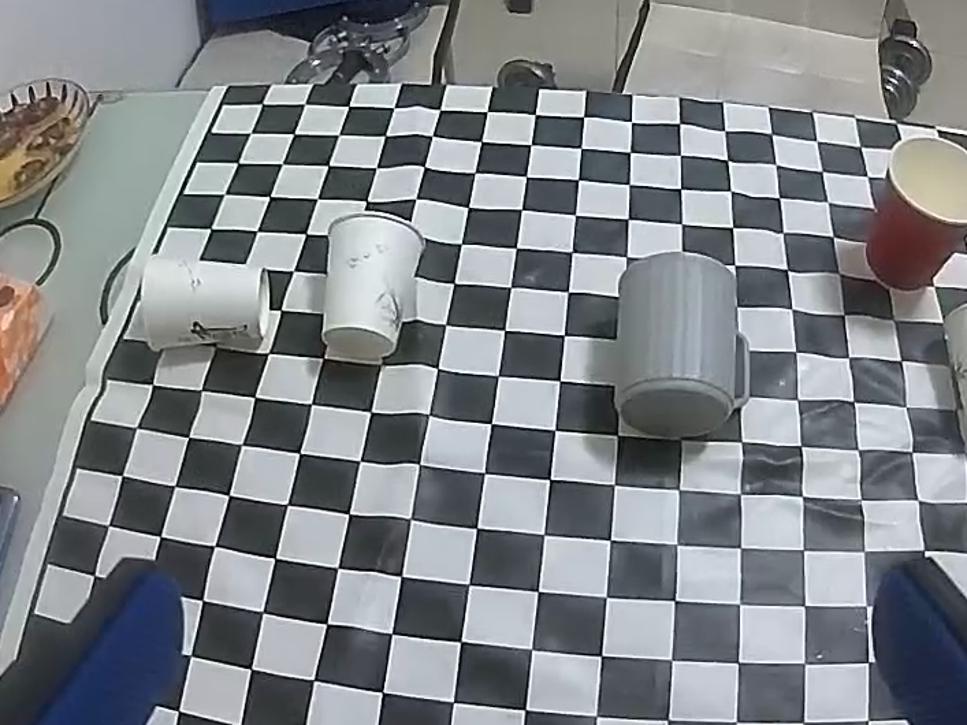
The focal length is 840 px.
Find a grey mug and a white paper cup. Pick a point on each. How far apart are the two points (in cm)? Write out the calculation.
Grey mug: at (676, 348), depth ~ 56.4 cm
White paper cup: at (367, 285), depth ~ 61.4 cm
Gap in the image plane ~ 22.4 cm
Depth gap = 61.4 - 56.4 = 5.0 cm
Distance = sqrt(gap in the image plane**2 + depth gap**2) = sqrt(22.4**2 + 5.0**2) = 23.0 cm
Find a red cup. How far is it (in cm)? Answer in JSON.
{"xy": [928, 214], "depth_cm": 59.6}
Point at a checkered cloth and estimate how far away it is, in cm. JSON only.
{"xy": [517, 620], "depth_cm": 52.7}
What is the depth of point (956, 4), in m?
2.252
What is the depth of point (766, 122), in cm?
79.7
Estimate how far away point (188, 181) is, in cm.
74.8
